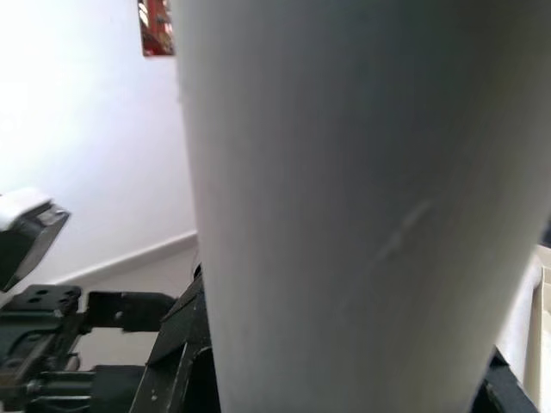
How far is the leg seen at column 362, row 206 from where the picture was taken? 1.8 in
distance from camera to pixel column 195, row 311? 2.8 in
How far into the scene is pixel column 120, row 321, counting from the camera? 7.3 in
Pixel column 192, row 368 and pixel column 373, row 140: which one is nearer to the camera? pixel column 373, row 140
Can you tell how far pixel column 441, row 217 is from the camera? 1.8 in
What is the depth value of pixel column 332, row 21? 1.5 in
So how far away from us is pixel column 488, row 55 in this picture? 1.5 in
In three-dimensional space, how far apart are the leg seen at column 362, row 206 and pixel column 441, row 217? 0.4 in
